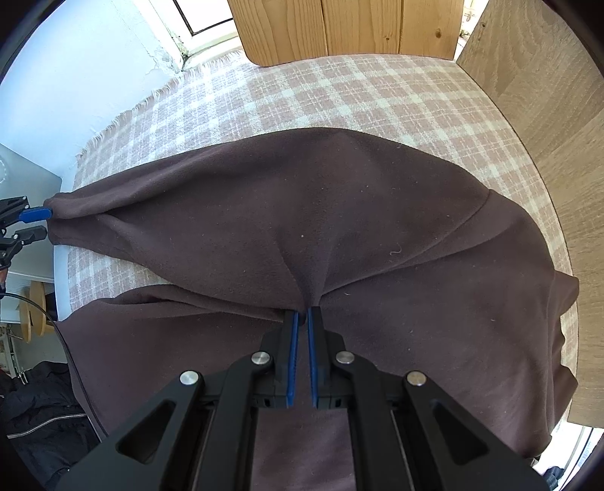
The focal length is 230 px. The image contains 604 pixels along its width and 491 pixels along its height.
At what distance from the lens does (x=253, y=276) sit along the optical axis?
0.129 metres

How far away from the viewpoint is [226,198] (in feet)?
0.479

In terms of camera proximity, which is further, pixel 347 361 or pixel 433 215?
pixel 433 215

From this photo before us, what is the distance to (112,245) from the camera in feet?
0.536

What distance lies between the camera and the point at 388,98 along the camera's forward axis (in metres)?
0.164

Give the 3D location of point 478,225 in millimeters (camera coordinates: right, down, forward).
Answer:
(116, -19, 123)

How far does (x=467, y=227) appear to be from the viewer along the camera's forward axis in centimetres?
12.3

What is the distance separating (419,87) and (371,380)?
243mm

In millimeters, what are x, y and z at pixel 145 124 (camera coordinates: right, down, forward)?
(-182, -148, 191)

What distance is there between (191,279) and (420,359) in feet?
0.488

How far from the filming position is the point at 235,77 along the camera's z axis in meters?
0.185

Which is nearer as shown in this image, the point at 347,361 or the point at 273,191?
the point at 347,361

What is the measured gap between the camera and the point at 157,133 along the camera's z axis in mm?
183

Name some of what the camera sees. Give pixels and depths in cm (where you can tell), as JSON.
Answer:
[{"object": "wooden boards", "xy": [339, 27]}, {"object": "sweater", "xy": [339, 211], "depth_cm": 13.1}]

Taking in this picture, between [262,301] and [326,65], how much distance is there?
0.737ft

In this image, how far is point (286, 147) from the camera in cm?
13.9
